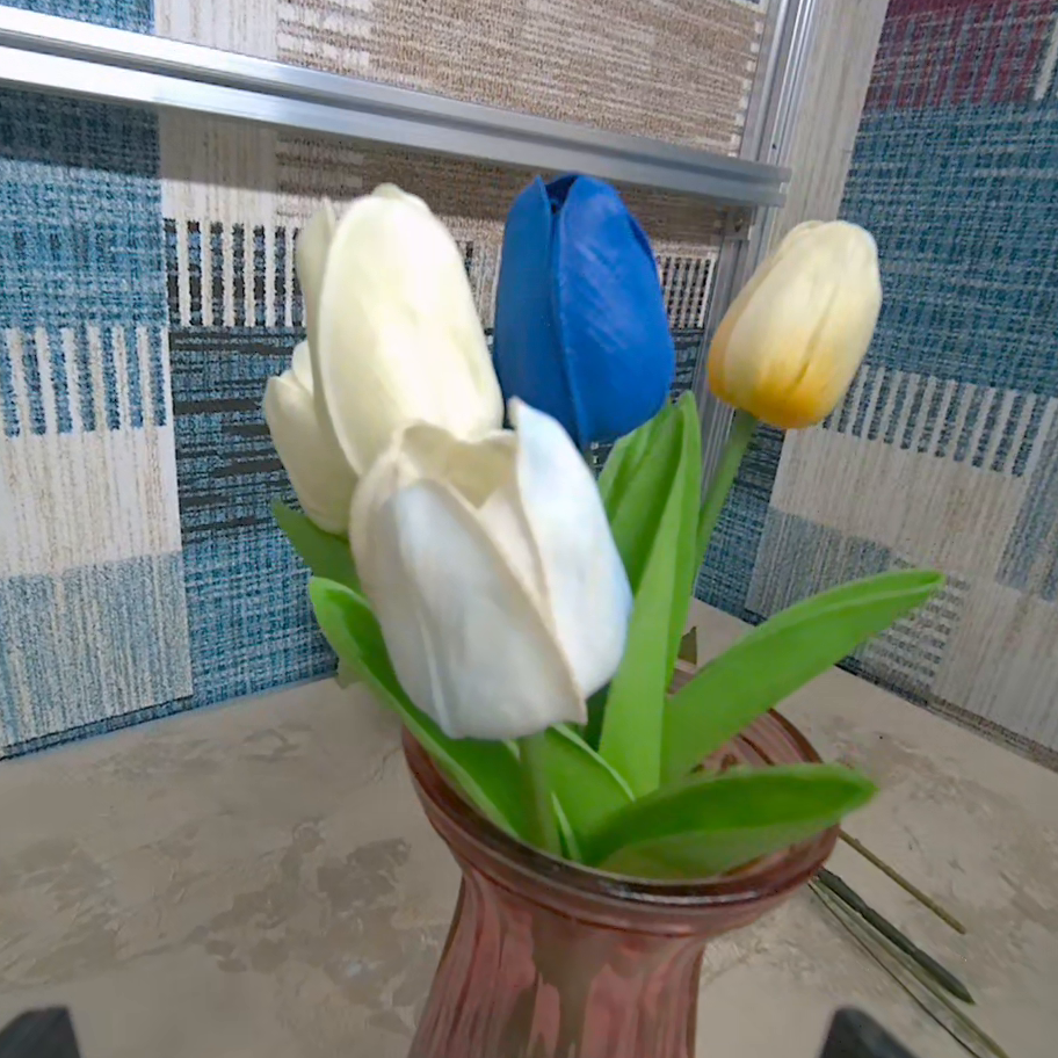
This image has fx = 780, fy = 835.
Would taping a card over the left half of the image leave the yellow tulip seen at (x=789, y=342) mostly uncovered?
yes

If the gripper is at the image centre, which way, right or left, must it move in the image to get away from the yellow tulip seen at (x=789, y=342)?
left

